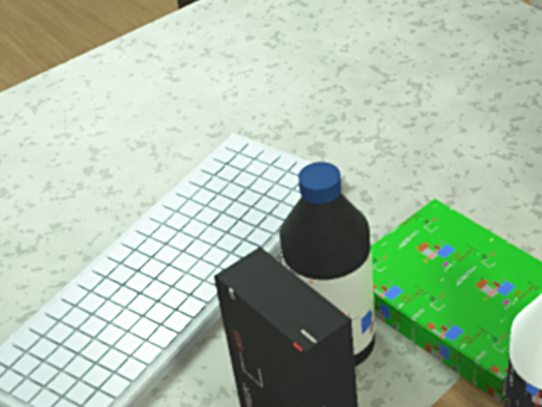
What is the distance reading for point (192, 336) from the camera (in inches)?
33.57

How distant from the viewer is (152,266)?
35.88 inches

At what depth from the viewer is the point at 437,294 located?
83.3 cm

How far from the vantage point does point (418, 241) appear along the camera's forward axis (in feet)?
2.890

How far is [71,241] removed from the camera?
0.971 m
